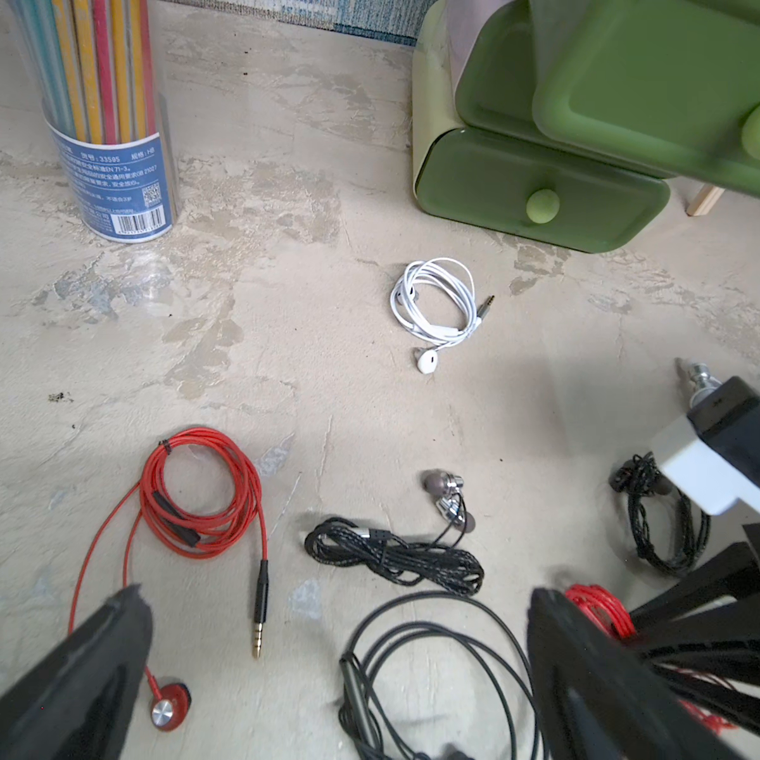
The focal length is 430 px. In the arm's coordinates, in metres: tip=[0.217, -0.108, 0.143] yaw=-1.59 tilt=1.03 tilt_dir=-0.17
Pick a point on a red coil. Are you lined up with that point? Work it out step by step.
Red coil: at (202, 501)
Where the gripper would land, going straight down: (283, 628)
Gap right in the picture ≈ -0.046 m
Gap up in the picture ≈ 0.055 m
Picture right, in the arm's axes = (cos(yaw), sin(yaw)) = (cos(-1.59), sin(-1.59)) = (-0.019, -1.000)
Picture up, in the arm's axes = (-sin(yaw), cos(yaw)) = (1.000, -0.019)
Move = gap right × picture right + gap up × picture up = -0.046 × (-0.019, -1.000) + 0.055 × (1.000, -0.019) = (0.056, 0.045) m
Target = tip + move = (0.217, -0.108) + (0.056, 0.045) = (0.273, -0.063) m
Length of the move = √(0.056² + 0.045²) = 0.072 m
Lined up (within 0.02 m)? 0.072 ≥ 0.02, so no
